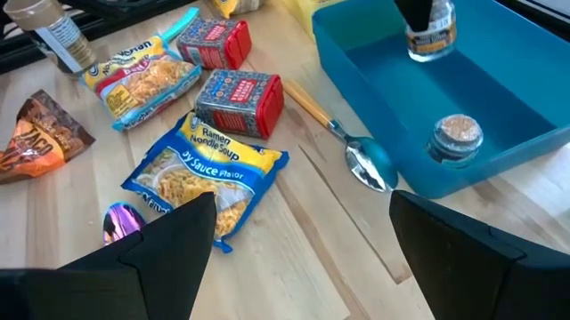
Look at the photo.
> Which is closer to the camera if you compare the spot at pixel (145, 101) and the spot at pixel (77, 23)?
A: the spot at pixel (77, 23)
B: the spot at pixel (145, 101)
B
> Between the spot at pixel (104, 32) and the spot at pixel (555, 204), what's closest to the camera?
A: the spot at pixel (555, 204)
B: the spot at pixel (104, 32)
A
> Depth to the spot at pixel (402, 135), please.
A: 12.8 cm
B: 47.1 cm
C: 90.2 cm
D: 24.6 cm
D
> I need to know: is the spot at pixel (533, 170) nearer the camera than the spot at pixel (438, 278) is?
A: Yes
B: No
B
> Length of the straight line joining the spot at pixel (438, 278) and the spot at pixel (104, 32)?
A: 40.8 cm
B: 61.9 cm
B
